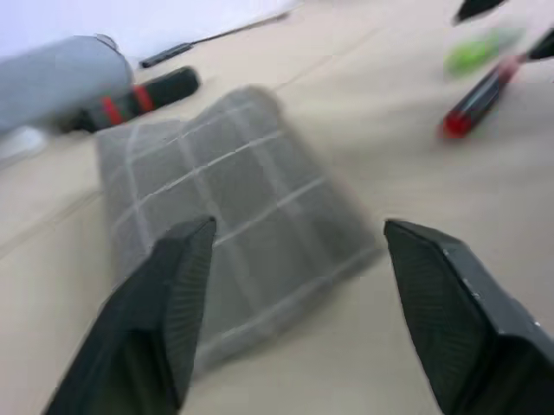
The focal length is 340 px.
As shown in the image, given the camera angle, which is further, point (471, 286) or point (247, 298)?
point (247, 298)

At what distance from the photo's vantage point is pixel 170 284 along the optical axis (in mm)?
64

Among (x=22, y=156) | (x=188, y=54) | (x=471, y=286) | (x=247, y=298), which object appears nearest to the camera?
(x=471, y=286)

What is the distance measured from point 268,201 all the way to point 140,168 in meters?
0.10

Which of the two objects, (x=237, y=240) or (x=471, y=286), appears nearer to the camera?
(x=471, y=286)

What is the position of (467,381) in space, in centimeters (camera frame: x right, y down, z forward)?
(3.6, 3.3, 6.3)

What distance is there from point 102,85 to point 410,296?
504 mm

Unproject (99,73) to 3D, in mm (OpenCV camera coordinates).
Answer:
(-242, -189, 469)

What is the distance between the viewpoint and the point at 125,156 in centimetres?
23.7

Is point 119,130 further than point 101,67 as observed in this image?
No

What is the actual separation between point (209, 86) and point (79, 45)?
207mm

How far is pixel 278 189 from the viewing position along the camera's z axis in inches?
7.15

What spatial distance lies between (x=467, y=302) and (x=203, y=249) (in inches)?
2.38

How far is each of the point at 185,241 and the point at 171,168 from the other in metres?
0.15

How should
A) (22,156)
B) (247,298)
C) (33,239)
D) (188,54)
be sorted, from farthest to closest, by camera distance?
(188,54) → (22,156) → (33,239) → (247,298)

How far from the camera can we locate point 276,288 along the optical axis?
0.15 metres

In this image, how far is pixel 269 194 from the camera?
0.595 ft

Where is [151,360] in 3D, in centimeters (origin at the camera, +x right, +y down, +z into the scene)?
(-2.2, 2.7, 6.0)

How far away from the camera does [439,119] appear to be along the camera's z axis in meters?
0.25

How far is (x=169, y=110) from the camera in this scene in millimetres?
401

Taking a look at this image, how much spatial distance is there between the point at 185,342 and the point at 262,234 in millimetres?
103

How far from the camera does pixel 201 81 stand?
1.474 ft

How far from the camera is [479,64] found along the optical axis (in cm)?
29.8
